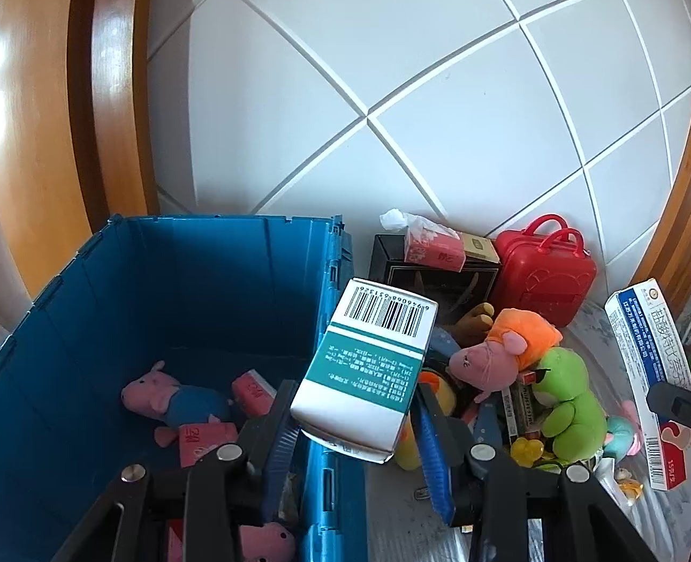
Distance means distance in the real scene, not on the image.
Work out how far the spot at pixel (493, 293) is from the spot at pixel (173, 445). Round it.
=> 76 cm
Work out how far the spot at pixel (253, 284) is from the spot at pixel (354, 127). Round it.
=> 37 cm
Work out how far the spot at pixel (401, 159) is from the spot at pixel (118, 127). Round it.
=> 57 cm
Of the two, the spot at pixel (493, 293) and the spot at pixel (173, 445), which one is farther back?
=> the spot at pixel (493, 293)
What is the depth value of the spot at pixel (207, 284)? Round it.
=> 57 cm
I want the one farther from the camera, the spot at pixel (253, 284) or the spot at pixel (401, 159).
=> the spot at pixel (401, 159)
